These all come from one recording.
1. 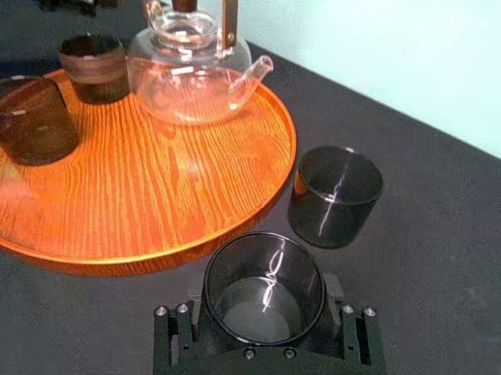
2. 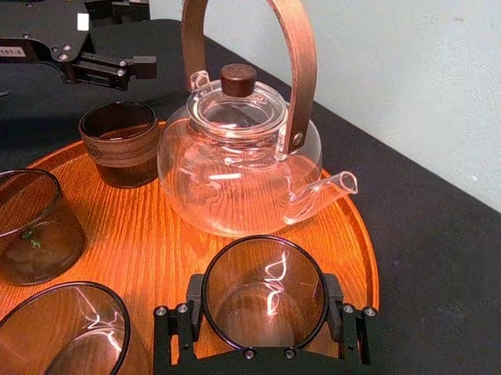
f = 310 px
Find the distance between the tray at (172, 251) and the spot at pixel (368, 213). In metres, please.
Roughly 0.185 m.

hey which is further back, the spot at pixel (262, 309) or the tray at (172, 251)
The tray at (172, 251).

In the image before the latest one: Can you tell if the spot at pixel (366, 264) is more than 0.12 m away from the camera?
Yes.

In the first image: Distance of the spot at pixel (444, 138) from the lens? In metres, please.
Roughly 0.374 m.

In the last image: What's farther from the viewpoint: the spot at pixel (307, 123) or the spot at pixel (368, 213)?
The spot at pixel (368, 213).

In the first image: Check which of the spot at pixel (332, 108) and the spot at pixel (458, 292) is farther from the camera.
The spot at pixel (332, 108).

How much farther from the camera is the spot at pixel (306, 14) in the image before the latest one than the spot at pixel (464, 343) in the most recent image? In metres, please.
0.235 m.

